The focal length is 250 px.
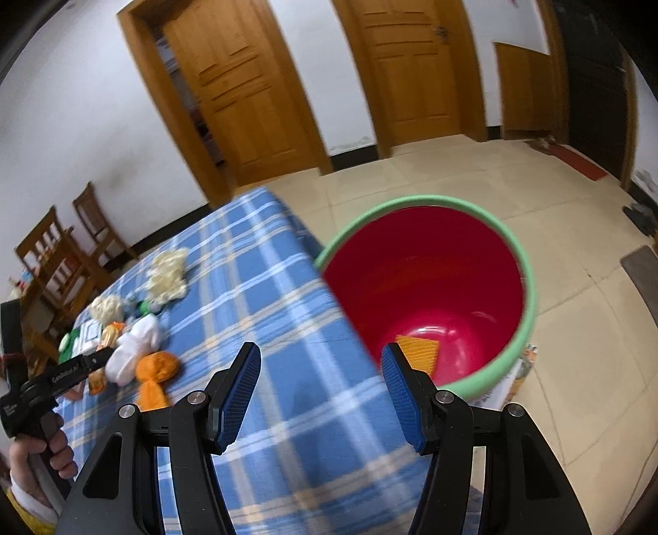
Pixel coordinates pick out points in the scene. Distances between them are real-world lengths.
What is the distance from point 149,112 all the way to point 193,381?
6.342ft

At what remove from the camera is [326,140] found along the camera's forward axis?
5.051 ft

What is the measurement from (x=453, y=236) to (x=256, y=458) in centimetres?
31.0

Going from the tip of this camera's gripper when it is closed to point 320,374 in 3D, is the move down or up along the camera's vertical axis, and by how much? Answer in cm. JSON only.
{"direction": "down", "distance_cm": 2.5}

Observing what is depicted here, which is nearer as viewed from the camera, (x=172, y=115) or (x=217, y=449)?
(x=217, y=449)

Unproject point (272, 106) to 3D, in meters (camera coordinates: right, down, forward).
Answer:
(-0.374, -1.281, 1.520)

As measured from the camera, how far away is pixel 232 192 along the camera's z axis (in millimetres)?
2056

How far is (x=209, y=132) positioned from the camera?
1.83 meters

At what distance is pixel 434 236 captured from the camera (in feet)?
1.00

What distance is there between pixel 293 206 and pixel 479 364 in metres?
1.41

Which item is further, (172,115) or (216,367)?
(172,115)

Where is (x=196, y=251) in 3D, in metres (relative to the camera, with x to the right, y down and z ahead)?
(-0.187, -0.045, 0.341)

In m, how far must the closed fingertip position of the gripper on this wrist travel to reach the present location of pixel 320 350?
0.05

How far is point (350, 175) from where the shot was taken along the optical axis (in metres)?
1.60

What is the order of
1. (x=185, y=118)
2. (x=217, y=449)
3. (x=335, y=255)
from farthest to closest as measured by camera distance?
(x=185, y=118)
(x=335, y=255)
(x=217, y=449)

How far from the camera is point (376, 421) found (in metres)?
0.13

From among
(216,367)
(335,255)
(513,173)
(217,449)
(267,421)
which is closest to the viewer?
(217,449)

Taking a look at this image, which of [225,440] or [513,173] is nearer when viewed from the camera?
[225,440]

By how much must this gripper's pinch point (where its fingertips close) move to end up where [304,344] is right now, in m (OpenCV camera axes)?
(-0.015, 0.009, 0.052)

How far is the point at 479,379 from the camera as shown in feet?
0.46

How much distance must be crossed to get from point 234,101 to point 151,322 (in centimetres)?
197.8

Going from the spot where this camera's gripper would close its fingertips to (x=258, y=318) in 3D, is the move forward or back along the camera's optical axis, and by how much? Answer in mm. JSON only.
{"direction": "forward", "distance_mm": 83}

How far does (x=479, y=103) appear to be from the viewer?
1.30 meters

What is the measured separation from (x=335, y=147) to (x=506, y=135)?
148.7cm

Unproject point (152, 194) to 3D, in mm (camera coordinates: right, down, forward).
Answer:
(-1371, -702, 1616)

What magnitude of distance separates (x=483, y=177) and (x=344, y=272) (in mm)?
1387

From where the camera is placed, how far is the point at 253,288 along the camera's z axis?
242mm
